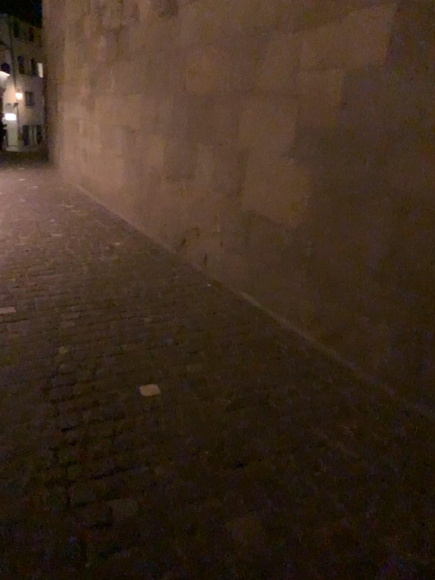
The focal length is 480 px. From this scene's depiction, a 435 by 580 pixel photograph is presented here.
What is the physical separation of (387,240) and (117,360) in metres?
1.50

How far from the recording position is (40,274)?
3.76 m

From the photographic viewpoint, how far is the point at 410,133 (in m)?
2.18

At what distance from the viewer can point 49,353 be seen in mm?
2611

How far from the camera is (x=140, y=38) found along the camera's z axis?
4.97 meters

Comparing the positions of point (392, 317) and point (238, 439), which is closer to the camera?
point (238, 439)

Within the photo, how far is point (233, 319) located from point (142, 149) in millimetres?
2653

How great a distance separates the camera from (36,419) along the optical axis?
208 cm

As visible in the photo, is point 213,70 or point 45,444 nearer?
point 45,444

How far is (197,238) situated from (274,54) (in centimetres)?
160

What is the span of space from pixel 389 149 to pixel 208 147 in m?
1.84

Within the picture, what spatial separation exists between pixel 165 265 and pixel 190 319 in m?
1.11

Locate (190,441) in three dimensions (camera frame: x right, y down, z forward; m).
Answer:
(-0.11, 0.65, 1.98)

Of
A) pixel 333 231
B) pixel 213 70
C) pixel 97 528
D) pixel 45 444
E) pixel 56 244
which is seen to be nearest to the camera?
pixel 97 528

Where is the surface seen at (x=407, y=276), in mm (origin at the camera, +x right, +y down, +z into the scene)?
(898, -34, 2262)

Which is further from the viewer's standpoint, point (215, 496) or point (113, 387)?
point (113, 387)

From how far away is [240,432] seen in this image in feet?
6.70

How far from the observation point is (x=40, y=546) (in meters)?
1.50

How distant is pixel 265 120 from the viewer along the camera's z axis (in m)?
3.12

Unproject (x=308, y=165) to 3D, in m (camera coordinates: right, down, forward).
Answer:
(0.53, -0.68, 2.79)

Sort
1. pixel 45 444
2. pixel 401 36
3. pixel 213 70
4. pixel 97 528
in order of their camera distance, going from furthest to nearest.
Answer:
pixel 213 70 → pixel 401 36 → pixel 45 444 → pixel 97 528

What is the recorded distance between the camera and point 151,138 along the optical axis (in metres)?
4.80

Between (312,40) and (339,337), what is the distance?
1.66m
